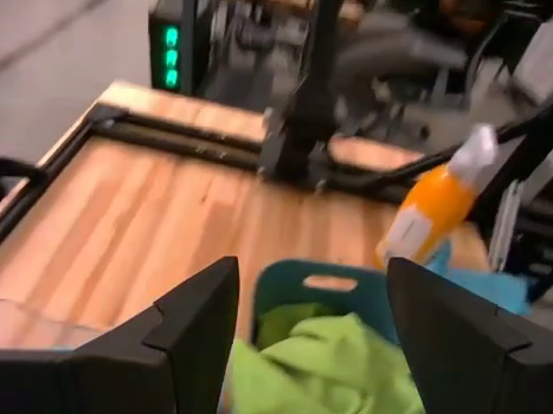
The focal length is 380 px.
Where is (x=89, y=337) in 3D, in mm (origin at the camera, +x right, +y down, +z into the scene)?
(-218, 152, 446)

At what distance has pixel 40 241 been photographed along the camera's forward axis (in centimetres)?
52.1

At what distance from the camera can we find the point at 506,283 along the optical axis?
0.594m

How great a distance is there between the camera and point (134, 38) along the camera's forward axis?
279.0cm

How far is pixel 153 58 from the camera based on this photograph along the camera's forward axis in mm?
2099

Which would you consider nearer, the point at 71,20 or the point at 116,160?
the point at 116,160

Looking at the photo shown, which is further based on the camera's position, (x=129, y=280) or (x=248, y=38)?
(x=248, y=38)

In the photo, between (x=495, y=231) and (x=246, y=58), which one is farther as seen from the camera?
(x=246, y=58)

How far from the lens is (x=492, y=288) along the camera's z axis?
1.938 ft

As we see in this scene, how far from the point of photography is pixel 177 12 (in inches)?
76.34

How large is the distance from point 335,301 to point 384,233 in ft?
0.739

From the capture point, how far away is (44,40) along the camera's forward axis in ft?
8.366

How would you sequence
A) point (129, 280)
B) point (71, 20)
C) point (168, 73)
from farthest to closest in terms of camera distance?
point (71, 20) → point (168, 73) → point (129, 280)

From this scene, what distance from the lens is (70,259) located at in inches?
20.11

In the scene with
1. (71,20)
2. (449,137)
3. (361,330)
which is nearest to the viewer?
(361,330)

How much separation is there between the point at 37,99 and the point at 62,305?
6.812 ft

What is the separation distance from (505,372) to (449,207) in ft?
1.531

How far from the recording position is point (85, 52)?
8.343ft

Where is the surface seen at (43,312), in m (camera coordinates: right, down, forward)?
(-0.277, 0.126, 0.456)

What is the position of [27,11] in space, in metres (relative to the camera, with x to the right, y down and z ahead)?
(-1.790, -1.412, 2.772)

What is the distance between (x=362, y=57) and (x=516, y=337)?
193.9 cm

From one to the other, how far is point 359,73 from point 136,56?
1599 millimetres

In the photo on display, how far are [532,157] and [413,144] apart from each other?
1.763m
